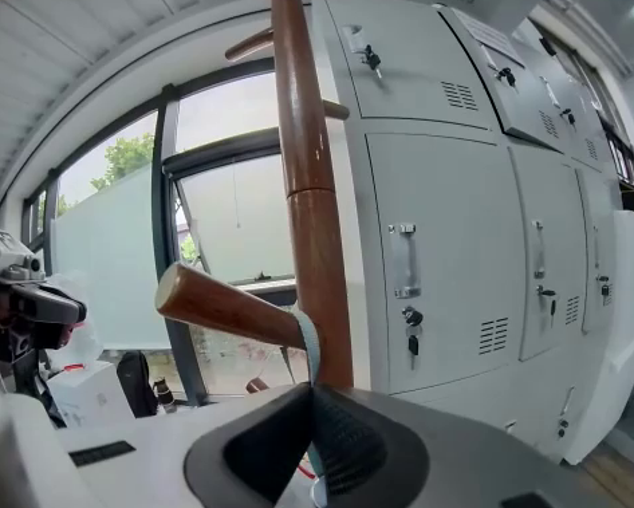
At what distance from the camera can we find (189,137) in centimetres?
117.9

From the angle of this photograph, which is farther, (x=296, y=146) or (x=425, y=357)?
(x=425, y=357)

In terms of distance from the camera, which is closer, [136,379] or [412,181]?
[412,181]

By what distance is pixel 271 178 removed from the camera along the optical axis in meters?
1.162

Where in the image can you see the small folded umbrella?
(319, 491)

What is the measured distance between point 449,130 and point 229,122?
4.410ft

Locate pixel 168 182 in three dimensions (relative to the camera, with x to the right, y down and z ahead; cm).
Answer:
(-89.2, -45.7, 105.0)

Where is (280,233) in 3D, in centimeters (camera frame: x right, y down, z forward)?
(-22.9, -13.0, 128.1)

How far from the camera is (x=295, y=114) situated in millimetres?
130

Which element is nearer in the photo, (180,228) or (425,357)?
(425,357)

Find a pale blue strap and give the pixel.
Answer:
[306,335]

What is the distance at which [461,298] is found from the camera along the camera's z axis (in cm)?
28.4

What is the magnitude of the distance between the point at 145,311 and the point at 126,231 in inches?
22.04

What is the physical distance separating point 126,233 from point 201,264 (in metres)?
0.570

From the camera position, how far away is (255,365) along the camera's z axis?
121.4 centimetres

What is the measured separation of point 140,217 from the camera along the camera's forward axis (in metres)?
1.061

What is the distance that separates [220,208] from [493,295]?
1347mm

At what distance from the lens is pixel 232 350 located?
1.192 m

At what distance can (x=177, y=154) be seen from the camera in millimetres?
1047
